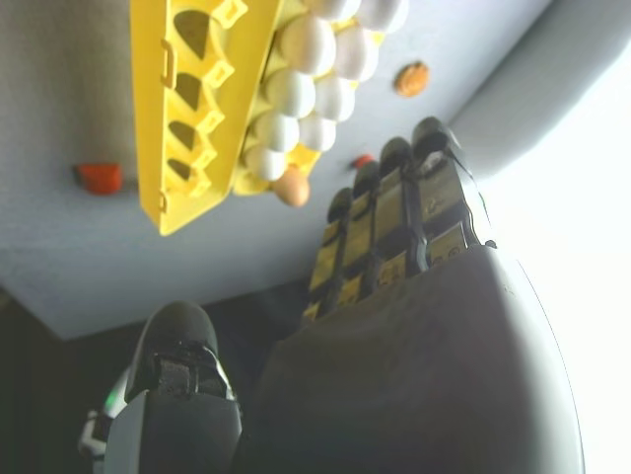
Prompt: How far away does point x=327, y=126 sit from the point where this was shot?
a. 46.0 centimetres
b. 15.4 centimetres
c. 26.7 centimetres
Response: c

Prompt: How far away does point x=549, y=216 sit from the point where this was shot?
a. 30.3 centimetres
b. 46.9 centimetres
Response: b

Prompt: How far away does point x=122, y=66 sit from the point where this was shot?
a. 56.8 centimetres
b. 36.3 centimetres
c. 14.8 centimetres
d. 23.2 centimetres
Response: d

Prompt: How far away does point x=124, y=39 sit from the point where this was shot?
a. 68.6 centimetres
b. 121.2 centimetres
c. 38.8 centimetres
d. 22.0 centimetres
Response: d

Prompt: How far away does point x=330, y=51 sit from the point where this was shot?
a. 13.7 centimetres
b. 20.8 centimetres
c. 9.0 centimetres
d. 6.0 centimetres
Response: b

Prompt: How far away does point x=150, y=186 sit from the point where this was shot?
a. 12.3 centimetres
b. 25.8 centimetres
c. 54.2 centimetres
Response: b

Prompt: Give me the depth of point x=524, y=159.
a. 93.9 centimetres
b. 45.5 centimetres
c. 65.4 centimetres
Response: b

